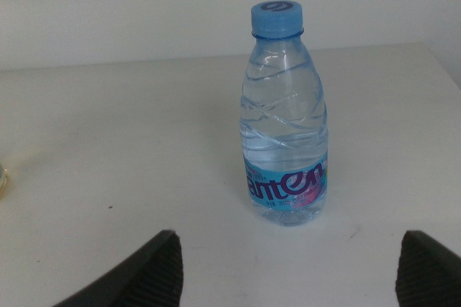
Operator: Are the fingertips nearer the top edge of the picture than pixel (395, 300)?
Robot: Yes.
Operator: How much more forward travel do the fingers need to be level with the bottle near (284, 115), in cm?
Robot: The bottle near (284, 115): 15.0 centimeters.
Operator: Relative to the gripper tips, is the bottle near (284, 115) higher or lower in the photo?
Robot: The bottle near (284, 115) is higher in the photo.
